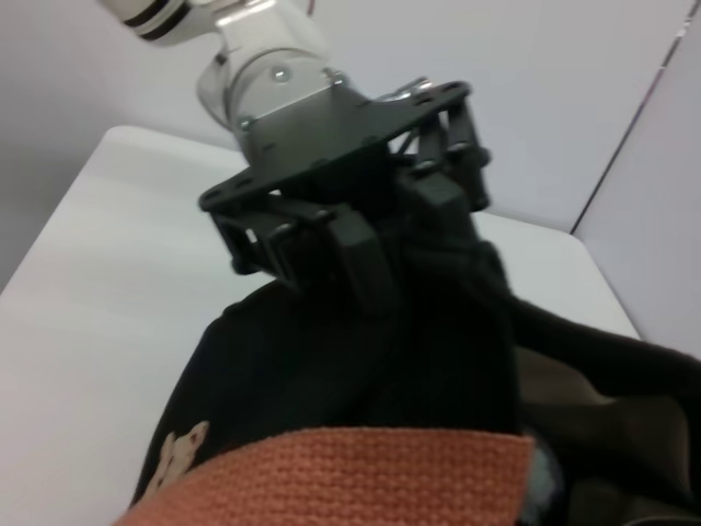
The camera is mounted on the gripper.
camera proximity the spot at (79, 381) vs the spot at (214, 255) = spot at (79, 381)
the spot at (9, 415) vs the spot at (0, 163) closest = spot at (9, 415)
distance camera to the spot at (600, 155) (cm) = 83
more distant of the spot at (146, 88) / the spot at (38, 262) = spot at (146, 88)
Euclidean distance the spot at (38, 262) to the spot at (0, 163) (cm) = 33
